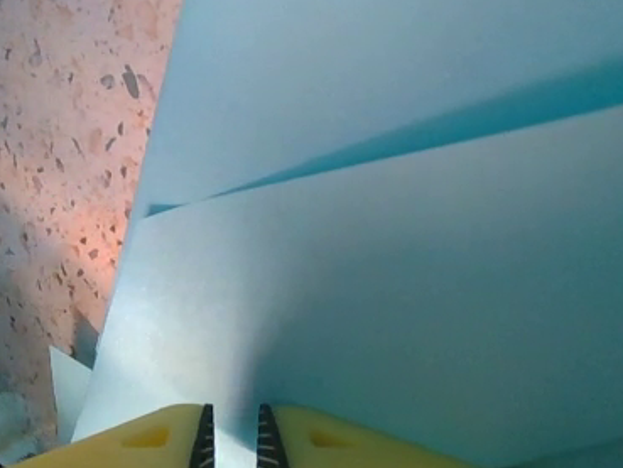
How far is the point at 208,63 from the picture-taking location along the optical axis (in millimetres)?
85

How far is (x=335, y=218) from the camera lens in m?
0.08

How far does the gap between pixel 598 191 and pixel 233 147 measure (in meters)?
0.04

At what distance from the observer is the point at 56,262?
4.88 inches

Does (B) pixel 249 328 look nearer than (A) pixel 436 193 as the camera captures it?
No

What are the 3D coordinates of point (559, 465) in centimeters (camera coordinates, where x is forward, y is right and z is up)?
(7.1, 2.4, -2.3)

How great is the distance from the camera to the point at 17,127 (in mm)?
121

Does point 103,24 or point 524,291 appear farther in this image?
point 103,24

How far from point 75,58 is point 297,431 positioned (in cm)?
6.8

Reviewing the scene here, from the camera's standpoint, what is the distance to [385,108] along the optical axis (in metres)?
0.07

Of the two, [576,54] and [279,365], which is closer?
[576,54]

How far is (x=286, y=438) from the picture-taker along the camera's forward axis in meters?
0.08

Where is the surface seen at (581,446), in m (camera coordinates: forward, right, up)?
(0.069, 0.026, -0.021)

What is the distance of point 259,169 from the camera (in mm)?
84

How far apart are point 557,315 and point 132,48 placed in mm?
67

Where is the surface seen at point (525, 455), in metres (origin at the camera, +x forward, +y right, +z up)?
(0.072, 0.022, -0.023)

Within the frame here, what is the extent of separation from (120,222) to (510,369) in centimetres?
6.5

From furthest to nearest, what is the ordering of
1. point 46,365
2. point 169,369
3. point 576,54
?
point 46,365, point 169,369, point 576,54

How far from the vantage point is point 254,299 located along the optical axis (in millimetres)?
91

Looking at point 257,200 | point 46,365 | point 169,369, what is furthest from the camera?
point 46,365

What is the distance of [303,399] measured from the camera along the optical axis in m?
0.09
